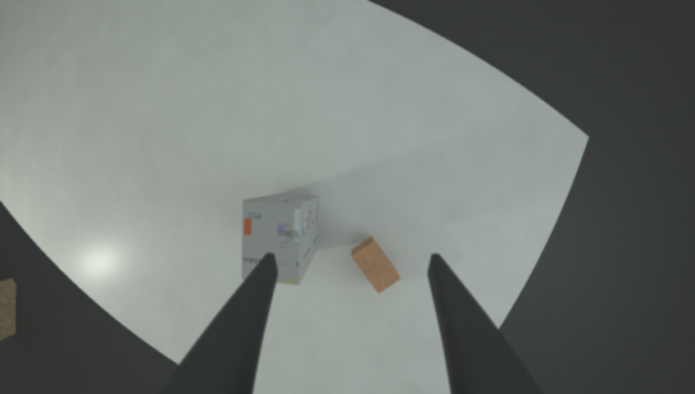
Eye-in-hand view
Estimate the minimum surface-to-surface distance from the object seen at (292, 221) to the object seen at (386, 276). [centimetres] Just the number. 5.1
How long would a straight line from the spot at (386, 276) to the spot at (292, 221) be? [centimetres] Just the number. 18.2
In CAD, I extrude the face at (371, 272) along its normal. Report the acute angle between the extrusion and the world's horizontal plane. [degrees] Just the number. 90
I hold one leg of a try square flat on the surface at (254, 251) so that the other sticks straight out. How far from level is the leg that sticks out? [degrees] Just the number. 90
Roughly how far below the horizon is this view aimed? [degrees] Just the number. 87
